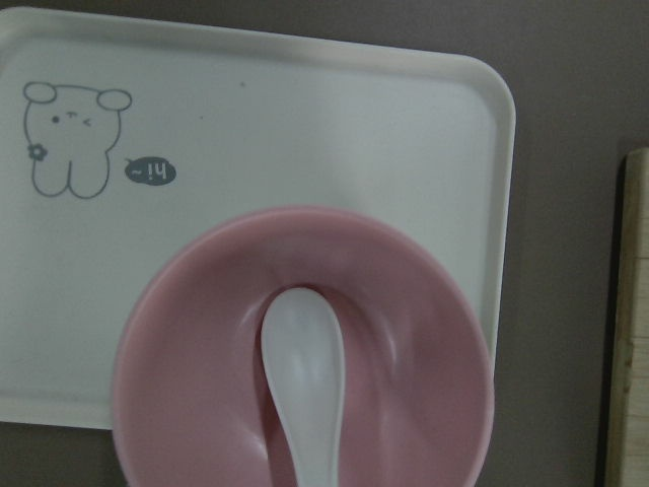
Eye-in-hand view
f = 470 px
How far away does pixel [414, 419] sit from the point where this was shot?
~0.220m
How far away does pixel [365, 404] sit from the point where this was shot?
~0.240m
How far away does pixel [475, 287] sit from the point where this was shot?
~0.272m
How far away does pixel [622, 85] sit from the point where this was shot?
~0.282m
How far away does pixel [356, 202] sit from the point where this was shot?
~0.271m
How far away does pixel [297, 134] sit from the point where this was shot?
~0.270m
